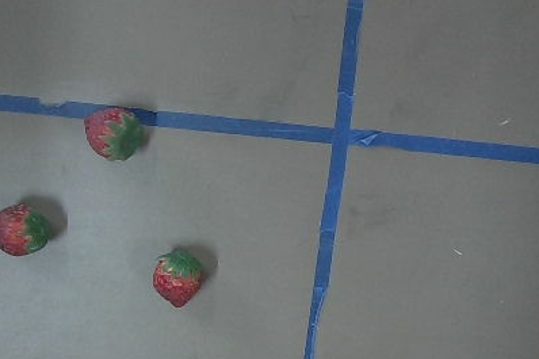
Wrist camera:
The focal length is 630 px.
Would you say the strawberry near x=179, y=270 is wider than 1 centimetre? Yes.
Camera distance of the strawberry near x=179, y=270? No need to be exact. Roughly 39 centimetres.
